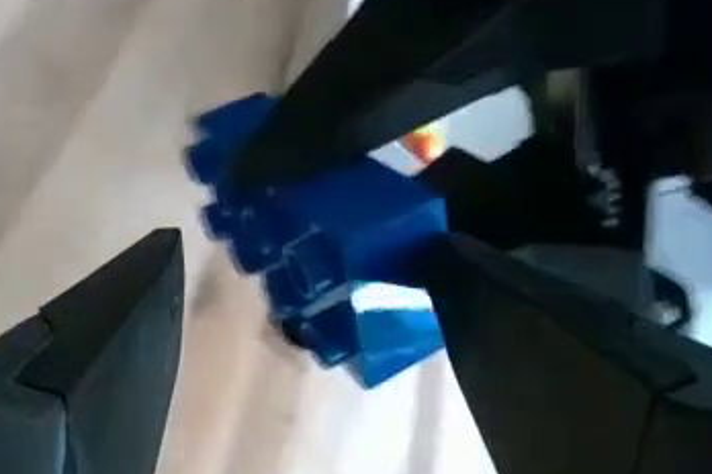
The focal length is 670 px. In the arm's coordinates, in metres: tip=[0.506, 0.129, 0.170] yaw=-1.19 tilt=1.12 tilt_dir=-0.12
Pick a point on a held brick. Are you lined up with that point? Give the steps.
Held brick: pixel (309, 233)
Where the gripper would land if lowered straight down: (325, 256)
Gap right in the picture ≈ -0.003 m
Gap up in the picture ≈ 0.004 m
Picture right, in the arm's axes = (cos(yaw), sin(yaw)) = (cos(-1.19), sin(-1.19)) = (0.372, -0.928)
Picture up, in the arm's axes = (-sin(yaw), cos(yaw)) = (0.928, 0.372)
Move = gap right × picture right + gap up × picture up = -0.003 × (0.372, -0.928) + 0.004 × (0.928, 0.372) = (0.003, 0.004) m
New position = tip + move = (0.506, 0.129) + (0.003, 0.004) = (0.509, 0.133) m
Distance to move = √(0.003² + 0.004²) = 0.005 m
Lined up (within 0.02 m)? 0.005 < 0.02, so yes
